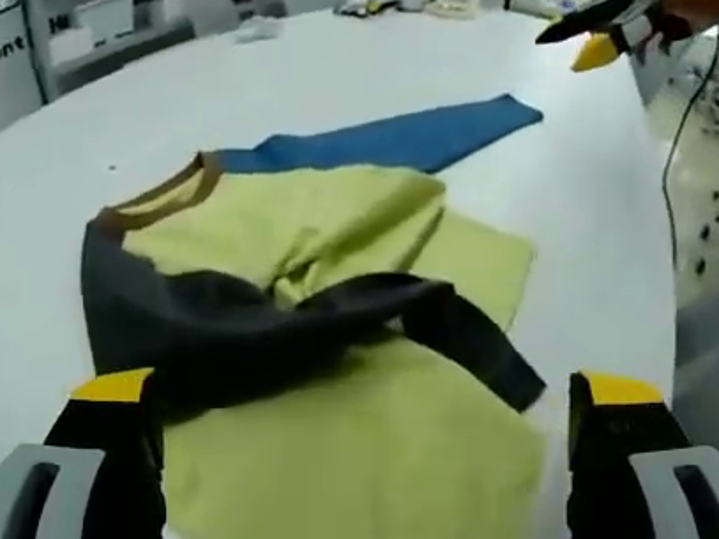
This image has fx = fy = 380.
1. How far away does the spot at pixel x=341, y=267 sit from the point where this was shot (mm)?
264 mm
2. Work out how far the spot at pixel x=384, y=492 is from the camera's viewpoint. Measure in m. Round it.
0.16 m
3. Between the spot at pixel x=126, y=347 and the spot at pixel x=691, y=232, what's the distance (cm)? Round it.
215 cm
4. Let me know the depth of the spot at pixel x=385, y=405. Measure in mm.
196 mm
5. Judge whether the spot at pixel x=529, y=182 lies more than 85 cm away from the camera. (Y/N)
N
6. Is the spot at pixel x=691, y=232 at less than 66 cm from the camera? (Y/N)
N
